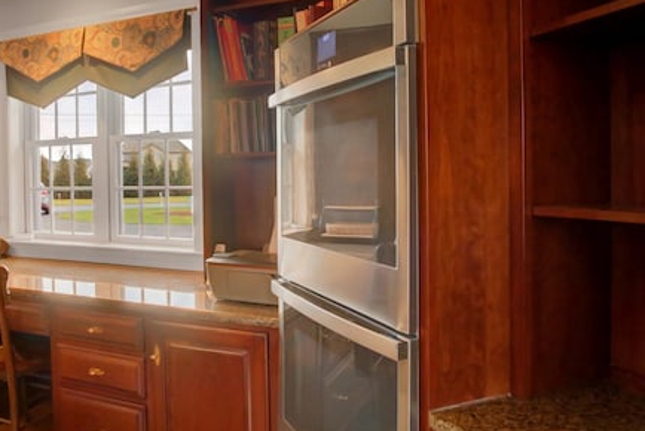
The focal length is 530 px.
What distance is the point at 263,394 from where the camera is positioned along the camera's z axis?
182cm

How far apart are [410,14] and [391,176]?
339 millimetres

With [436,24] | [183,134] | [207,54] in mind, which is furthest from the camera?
[183,134]

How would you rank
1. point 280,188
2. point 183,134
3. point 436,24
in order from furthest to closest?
point 183,134, point 280,188, point 436,24

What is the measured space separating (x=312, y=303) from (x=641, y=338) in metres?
0.75

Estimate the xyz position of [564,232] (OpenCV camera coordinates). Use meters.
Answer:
(0.53, 0.04, 1.25)

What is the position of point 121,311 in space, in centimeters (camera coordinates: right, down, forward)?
(-78, 37, 200)

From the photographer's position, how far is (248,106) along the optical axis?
2.16 m

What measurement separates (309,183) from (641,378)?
89 centimetres

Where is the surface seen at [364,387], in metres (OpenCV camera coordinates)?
(0.10, 0.40, 1.30)

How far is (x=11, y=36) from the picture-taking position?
298 centimetres

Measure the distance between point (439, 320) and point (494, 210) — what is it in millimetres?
271

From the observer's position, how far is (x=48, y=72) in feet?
9.39

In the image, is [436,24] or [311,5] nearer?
[436,24]

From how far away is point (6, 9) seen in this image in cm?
300

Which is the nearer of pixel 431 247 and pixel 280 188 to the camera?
pixel 431 247

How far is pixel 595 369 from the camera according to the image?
134cm

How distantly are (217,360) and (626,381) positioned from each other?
1.19 meters

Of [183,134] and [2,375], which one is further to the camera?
[183,134]

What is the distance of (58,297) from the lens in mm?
2093

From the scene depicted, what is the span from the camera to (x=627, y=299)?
1.31 meters

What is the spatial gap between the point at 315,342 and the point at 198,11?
1840 millimetres

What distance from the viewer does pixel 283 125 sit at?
1.61 meters
